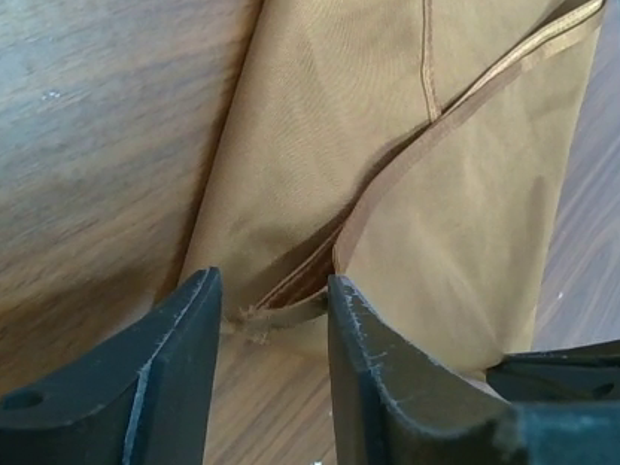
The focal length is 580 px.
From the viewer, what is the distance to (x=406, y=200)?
24.7 centimetres

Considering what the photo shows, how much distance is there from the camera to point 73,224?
0.147 metres

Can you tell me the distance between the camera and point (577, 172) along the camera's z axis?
15.16 inches

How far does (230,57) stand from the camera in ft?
0.565

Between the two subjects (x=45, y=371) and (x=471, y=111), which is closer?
(x=45, y=371)

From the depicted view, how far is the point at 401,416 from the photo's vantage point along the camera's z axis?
6.6 centimetres

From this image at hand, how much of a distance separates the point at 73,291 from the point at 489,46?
0.737 ft

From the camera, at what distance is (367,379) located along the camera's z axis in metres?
0.084

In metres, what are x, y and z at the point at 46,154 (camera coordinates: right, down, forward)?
(-0.064, -0.019, 0.139)

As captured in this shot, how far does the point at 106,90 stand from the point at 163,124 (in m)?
0.019

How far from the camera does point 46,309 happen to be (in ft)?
0.477

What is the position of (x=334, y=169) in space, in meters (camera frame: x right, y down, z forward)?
(0.009, -0.023, 0.212)

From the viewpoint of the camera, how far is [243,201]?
185mm

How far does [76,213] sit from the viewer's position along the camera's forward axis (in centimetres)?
14.7

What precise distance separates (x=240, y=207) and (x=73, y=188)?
54 mm

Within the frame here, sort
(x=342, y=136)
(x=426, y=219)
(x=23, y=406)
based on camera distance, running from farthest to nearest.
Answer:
(x=426, y=219)
(x=342, y=136)
(x=23, y=406)

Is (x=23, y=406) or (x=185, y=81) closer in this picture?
(x=23, y=406)

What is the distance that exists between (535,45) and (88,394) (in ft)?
1.018

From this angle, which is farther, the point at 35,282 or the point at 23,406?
the point at 35,282

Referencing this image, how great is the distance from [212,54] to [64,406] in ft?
0.400

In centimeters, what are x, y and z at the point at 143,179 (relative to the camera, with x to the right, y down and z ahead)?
(-4.6, -1.5, 15.9)

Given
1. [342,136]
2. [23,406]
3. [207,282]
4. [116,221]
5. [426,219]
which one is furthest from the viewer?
[426,219]
